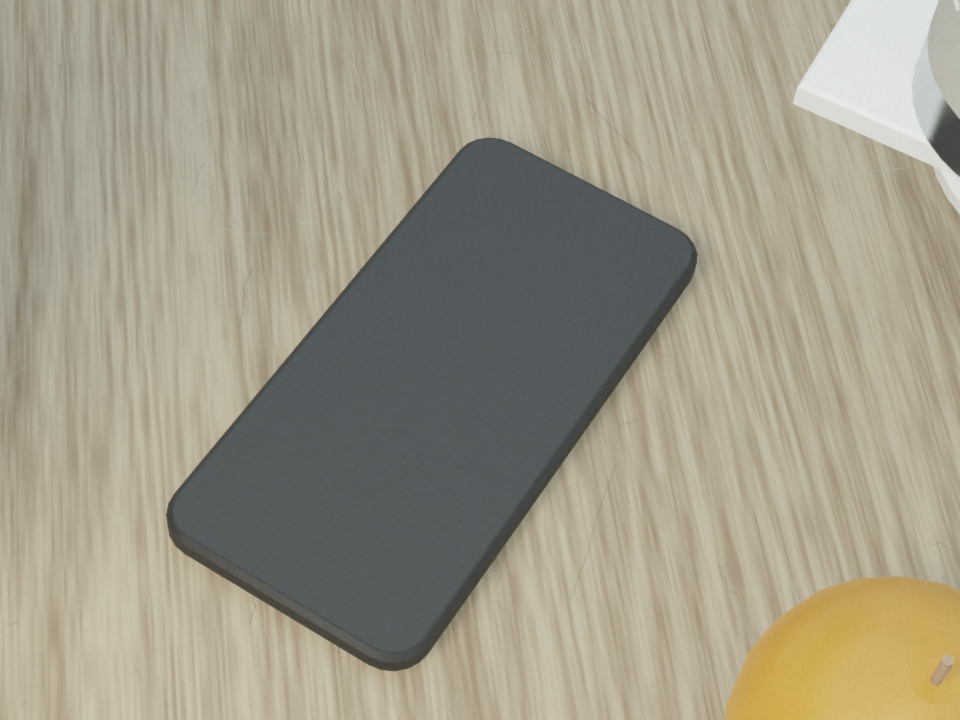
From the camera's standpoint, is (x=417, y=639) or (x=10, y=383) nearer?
(x=417, y=639)

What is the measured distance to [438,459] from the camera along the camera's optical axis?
1.723 feet

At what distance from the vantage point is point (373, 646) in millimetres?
494

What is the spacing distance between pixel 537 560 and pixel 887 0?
0.545ft

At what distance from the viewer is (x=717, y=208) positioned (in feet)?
1.933

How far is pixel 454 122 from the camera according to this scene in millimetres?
601

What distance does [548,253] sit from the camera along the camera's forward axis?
0.565 meters

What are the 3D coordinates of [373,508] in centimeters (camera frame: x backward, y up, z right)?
(-51.6, -3.8, -2.7)

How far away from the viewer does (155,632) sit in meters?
0.501

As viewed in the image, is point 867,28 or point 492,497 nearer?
point 867,28

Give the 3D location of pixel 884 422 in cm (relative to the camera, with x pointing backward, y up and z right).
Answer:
(-55.1, -1.7, 11.1)

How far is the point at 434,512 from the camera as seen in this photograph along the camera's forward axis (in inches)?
20.33

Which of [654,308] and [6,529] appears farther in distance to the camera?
[654,308]

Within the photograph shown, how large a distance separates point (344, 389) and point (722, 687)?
12.6 cm

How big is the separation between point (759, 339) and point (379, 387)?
4.31 inches

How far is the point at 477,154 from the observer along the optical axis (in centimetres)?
58.4

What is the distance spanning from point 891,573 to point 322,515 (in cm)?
14.9

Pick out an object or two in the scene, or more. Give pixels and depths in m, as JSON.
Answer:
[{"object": "phone", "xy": [432, 402], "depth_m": 0.535}]
